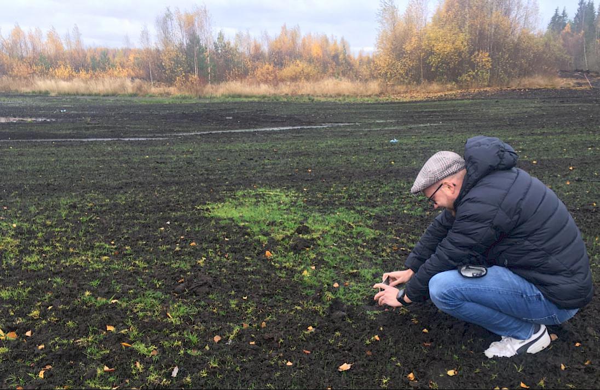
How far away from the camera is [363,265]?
470 centimetres

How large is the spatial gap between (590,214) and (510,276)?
4133 mm

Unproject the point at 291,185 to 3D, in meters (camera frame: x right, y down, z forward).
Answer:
(-0.15, -0.17, 7.71)

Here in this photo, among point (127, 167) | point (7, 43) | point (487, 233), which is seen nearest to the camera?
point (487, 233)

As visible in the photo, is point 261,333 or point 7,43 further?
point 7,43

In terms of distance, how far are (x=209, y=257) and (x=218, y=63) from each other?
4051 cm

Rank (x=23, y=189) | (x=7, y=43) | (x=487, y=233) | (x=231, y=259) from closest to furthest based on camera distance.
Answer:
(x=487, y=233) < (x=231, y=259) < (x=23, y=189) < (x=7, y=43)

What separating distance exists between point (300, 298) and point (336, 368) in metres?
1.03

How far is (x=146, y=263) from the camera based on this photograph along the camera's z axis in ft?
15.4

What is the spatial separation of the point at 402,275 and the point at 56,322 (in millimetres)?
2929

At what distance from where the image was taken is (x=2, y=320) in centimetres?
360

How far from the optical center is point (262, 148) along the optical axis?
11.1 metres

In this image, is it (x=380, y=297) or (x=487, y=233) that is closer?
(x=487, y=233)

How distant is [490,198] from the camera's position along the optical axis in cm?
269

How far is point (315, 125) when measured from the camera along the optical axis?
50.1 feet

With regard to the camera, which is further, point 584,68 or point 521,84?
point 584,68

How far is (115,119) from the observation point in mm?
16891

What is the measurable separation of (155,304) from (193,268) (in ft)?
2.48

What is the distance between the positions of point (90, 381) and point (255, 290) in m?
1.63

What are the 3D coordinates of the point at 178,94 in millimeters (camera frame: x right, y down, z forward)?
(-8015, -6610, 28500)

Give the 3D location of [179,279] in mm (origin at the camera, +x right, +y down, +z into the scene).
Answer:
(-1225, 853, 4395)

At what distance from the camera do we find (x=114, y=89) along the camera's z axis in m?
30.7

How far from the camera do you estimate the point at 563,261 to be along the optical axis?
2727 mm
